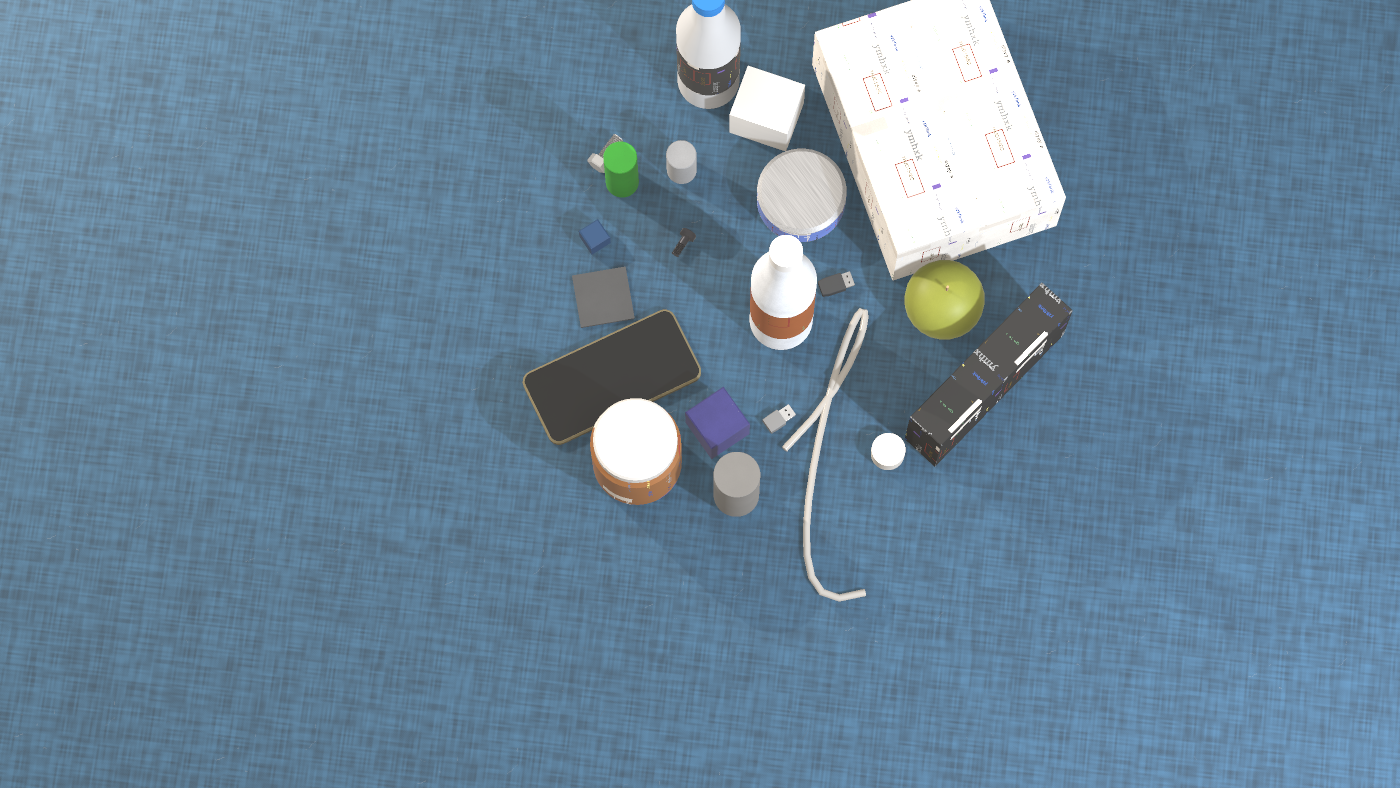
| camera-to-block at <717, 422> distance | 3.21 m |
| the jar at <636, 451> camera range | 3.15 m |
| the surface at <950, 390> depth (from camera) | 3.17 m |
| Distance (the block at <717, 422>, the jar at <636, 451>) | 0.10 m |
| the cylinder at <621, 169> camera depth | 3.23 m |
